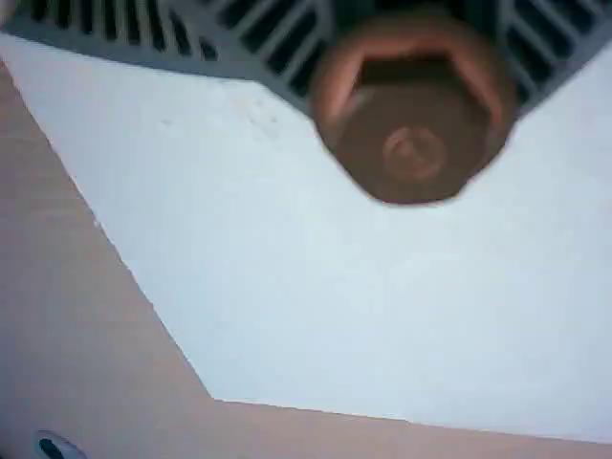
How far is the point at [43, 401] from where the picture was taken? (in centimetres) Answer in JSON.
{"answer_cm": 15.7}
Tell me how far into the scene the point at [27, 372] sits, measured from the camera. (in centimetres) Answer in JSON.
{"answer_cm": 16.0}
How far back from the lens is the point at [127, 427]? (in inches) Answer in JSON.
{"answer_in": 6.5}
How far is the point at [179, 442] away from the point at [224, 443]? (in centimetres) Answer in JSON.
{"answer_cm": 1.8}
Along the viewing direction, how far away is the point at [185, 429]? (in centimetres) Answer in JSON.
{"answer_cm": 17.4}
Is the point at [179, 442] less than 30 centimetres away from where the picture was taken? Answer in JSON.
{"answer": true}
